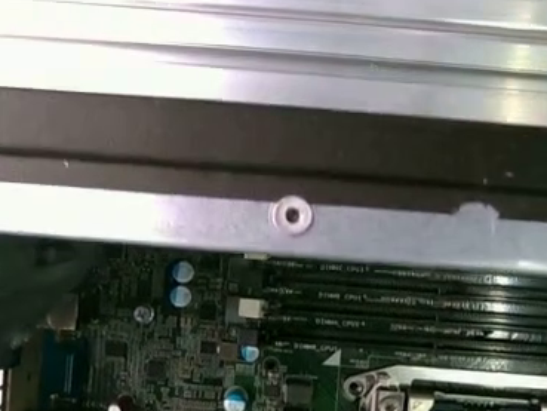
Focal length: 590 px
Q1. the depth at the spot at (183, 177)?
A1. ~7.3 cm

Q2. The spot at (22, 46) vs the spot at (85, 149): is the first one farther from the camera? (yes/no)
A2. yes

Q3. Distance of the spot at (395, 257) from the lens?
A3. ~7.3 cm

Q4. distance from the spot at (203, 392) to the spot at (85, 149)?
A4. ~16.7 cm

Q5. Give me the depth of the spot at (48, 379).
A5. ~21.0 cm

